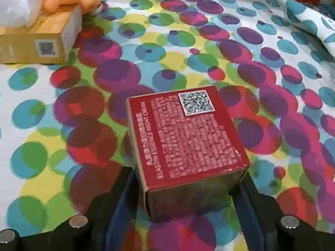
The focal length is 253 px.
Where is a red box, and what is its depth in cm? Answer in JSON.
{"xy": [188, 146], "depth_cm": 9.7}
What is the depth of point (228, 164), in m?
0.092
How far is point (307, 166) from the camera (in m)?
0.148
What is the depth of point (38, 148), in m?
0.130
